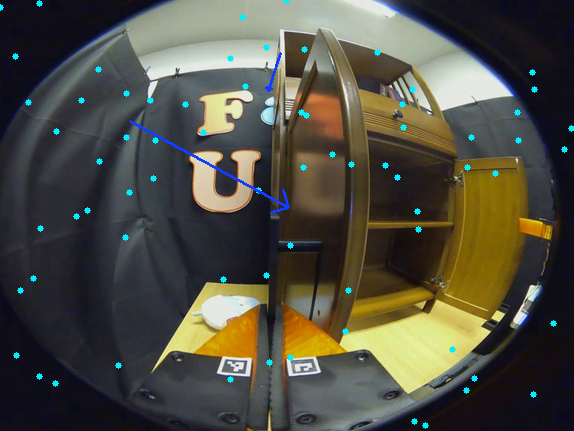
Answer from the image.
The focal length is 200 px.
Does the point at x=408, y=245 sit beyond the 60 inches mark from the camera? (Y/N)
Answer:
N
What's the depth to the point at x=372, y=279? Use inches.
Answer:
The depth of the point at x=372, y=279 is 27.2 inches.
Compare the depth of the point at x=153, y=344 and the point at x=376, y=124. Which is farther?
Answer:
Of the point at x=153, y=344 and the point at x=376, y=124, the more remote from the camera is the point at x=153, y=344.
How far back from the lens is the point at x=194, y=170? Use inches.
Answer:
From the viewpoint of this photo, the point at x=194, y=170 is 31.7 inches away.
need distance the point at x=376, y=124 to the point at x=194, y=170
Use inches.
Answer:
The point at x=194, y=170 lies at a distance from the point at x=376, y=124 of about 30.9 inches.
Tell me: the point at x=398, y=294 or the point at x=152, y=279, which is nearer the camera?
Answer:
The nearer to the camera, of the point at x=398, y=294 and the point at x=152, y=279, is the point at x=398, y=294.
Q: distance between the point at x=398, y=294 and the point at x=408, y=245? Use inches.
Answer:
The straight-line distance between the point at x=398, y=294 and the point at x=408, y=245 is 10.5 inches.
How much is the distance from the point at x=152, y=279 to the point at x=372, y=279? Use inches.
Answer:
The point at x=152, y=279 and the point at x=372, y=279 sit about 39.4 inches from each other.
